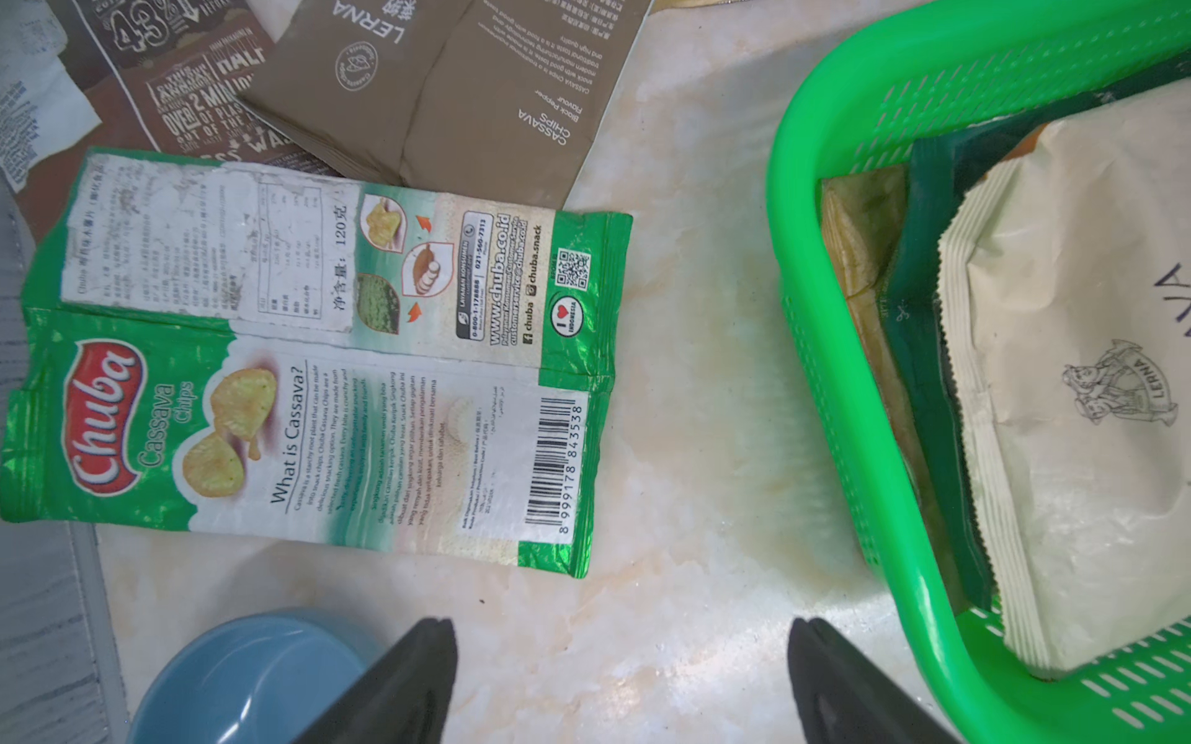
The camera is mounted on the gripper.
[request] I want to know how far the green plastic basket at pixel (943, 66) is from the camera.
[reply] Roughly 15.8 cm
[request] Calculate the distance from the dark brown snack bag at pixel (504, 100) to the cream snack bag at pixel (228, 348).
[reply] Roughly 18.9 cm
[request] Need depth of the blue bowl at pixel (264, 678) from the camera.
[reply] Roughly 21.1 cm
